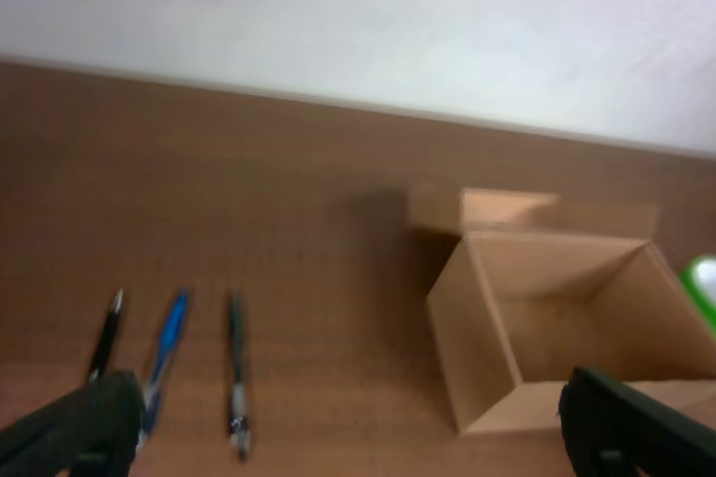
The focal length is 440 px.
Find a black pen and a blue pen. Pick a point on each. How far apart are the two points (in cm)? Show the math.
Black pen: at (112, 318), depth ≈ 35.0 cm
Blue pen: at (168, 337), depth ≈ 34.7 cm
Difference in the image plane ≈ 5.0 cm
Depth difference = 35.0 - 34.7 = 0.3 cm
Total distance = √(difference in the image plane² + depth difference²) = √(5.0² + 0.3²) = 5.0 cm
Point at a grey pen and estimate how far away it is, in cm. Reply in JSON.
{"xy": [241, 432], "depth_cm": 31.5}
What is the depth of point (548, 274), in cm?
42.2
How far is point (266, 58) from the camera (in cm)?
58.3
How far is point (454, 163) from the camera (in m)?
0.59
